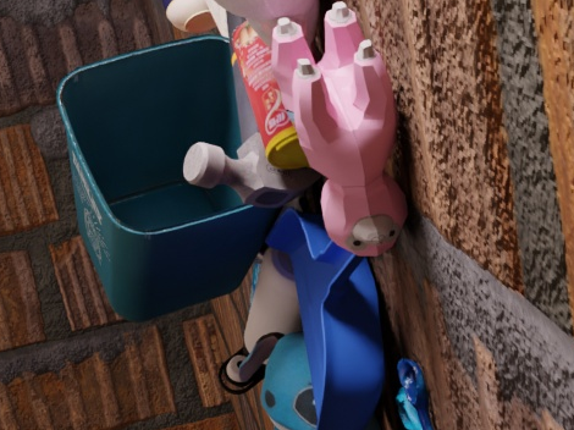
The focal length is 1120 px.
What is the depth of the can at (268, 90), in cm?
92.8
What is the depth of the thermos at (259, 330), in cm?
117.8
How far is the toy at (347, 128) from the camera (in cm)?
76.5
